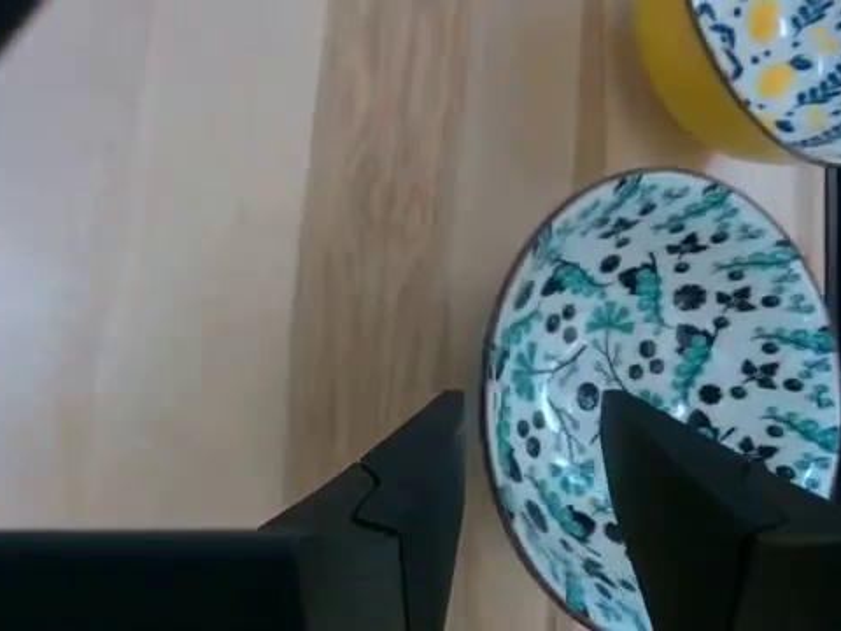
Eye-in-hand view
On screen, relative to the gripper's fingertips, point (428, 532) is lower.
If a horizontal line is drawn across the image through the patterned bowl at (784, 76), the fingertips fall below it.
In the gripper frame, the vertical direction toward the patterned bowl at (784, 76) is up.
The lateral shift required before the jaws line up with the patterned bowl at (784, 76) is 11.2 centimetres right.
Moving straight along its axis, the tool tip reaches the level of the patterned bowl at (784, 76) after 15.5 centimetres.
